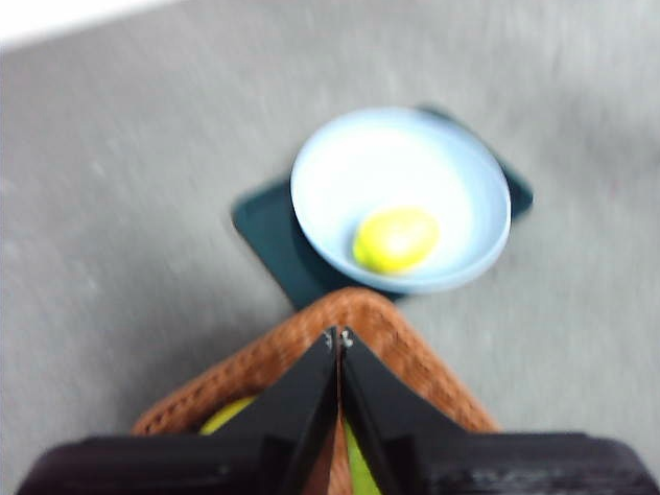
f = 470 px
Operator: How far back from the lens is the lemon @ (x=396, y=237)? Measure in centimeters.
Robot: about 37.9 centimeters
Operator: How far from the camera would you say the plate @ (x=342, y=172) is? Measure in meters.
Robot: about 0.480 meters
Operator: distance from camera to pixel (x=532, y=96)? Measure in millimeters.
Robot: about 578 millimeters
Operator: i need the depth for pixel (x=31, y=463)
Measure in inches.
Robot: about 13.0 inches
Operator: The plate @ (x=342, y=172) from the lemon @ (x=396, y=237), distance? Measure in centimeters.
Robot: about 12.8 centimeters
